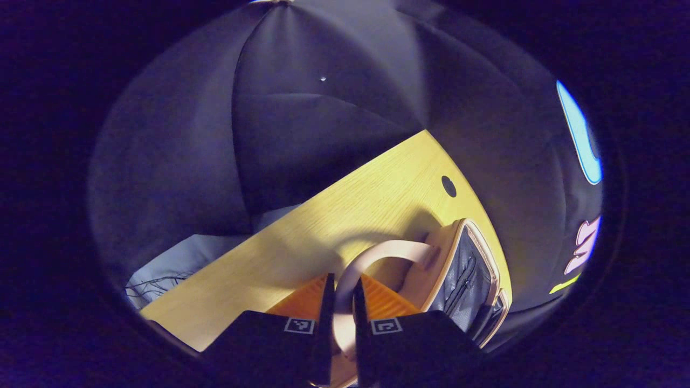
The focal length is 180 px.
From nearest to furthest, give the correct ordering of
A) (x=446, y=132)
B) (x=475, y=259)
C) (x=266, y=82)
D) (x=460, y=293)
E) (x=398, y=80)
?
(x=460, y=293)
(x=475, y=259)
(x=266, y=82)
(x=398, y=80)
(x=446, y=132)

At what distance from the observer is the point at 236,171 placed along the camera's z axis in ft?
1.126

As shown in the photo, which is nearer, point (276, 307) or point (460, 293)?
point (276, 307)

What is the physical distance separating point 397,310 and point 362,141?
1.352 feet

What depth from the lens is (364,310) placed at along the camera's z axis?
0.266ft

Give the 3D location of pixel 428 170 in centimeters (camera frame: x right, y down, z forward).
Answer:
(17.8, -6.3, 32.8)

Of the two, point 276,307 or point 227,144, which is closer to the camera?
point 276,307

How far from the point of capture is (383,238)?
0.681 feet

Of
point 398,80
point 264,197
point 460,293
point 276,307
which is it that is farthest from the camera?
point 264,197

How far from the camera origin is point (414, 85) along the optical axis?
27.1 centimetres

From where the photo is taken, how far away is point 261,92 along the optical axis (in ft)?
0.766

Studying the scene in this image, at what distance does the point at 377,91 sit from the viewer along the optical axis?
295 millimetres

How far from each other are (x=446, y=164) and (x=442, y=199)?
141 mm

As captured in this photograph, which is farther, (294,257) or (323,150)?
(323,150)

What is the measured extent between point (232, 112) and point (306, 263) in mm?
317

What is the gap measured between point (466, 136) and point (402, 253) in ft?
1.172

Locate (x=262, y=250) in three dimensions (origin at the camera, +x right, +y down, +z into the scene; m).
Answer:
(-0.078, 0.058, 0.145)

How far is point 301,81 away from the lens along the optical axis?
24.8cm

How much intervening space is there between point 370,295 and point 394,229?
13.3 cm

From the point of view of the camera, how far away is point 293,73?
22.4 cm

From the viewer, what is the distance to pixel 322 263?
0.535 ft

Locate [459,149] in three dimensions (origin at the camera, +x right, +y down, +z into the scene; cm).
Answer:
(29.4, -14.0, 35.5)

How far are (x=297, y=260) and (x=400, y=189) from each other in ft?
0.636
